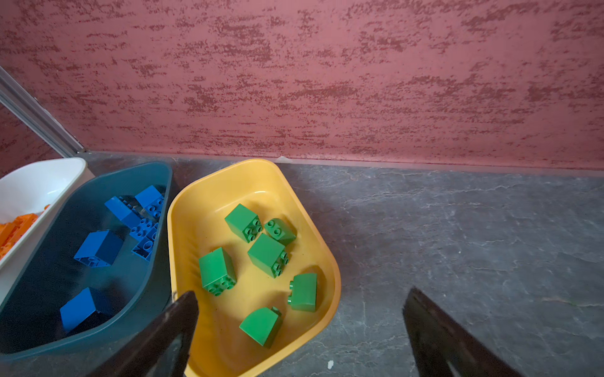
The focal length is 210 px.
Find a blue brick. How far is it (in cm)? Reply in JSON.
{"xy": [99, 249], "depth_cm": 30.2}
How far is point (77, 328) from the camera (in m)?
0.240
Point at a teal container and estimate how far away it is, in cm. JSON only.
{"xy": [53, 278], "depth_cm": 27.8}
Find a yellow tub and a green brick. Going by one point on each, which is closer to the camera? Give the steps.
Yellow tub: pixel (252, 183), depth: about 36.2 cm
Green brick: pixel (219, 279), depth: about 25.5 cm
Compare the depths: 25.5 < 36.2
Closer to the camera: green brick
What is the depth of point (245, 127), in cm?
42.0
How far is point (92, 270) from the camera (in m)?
0.315
